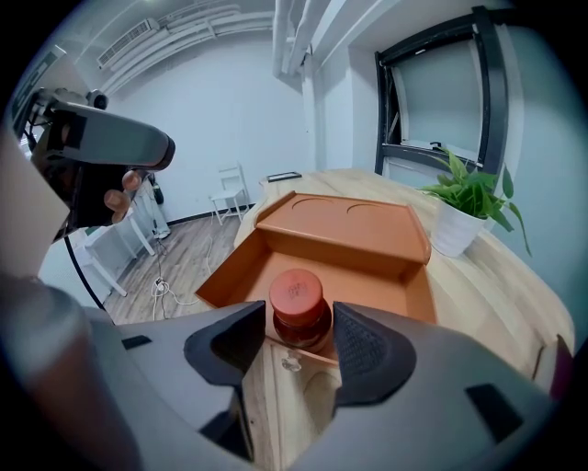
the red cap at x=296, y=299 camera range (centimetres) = 6.9
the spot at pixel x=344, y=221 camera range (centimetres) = 20.1
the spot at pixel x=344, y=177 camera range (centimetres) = 72.9
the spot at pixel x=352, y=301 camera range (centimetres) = 15.9
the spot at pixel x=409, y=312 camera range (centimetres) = 12.8
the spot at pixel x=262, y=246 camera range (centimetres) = 23.7
